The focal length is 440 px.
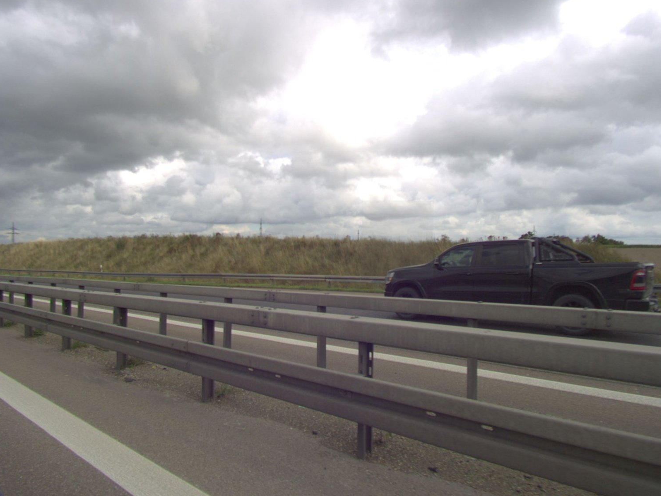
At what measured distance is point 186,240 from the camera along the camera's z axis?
54.8 meters

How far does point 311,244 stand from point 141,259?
25.9 meters

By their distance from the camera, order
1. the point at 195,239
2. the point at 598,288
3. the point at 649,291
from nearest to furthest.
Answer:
the point at 649,291
the point at 598,288
the point at 195,239

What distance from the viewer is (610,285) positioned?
27.4 ft

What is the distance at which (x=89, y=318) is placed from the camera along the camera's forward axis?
1137cm

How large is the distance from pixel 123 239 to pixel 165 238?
37.9ft

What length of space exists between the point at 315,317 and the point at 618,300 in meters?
6.69

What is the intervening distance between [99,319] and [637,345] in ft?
39.4

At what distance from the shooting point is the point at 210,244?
52.7 meters

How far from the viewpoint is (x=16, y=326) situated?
9.84 m

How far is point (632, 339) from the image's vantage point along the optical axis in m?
2.22

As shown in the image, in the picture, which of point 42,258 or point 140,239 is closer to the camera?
point 140,239

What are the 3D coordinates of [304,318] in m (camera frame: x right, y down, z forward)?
(-0.69, 1.80, 11.63)

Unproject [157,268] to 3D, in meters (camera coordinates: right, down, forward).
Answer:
(-20.51, 2.36, 51.18)

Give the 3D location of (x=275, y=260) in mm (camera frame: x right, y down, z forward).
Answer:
(-5505, 1182, 43472)

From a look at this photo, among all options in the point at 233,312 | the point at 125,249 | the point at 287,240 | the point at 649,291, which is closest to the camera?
the point at 649,291

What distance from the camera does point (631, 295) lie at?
26.7ft

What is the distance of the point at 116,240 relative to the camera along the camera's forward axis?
67087mm

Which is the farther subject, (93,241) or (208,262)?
(93,241)

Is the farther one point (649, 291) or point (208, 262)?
point (208, 262)

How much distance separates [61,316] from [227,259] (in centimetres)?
3535

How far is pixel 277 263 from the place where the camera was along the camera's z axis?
42.6 meters

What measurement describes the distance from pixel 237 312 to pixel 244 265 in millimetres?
31763
